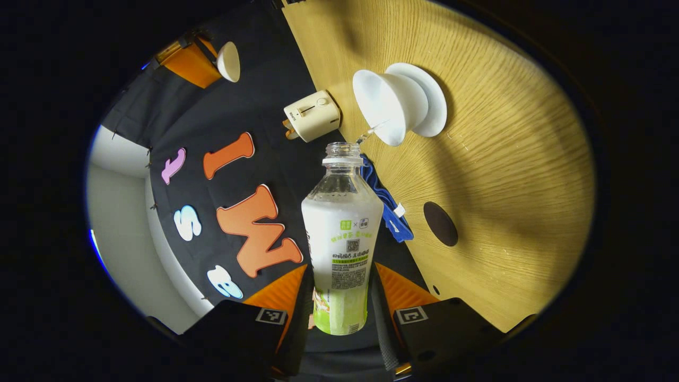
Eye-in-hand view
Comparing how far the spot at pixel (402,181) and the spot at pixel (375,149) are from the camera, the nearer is the spot at pixel (402,181).
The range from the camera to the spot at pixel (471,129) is 10.9 centimetres.
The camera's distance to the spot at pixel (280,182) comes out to 63.3 centimetres.
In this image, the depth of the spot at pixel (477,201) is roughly 14.8 centimetres.
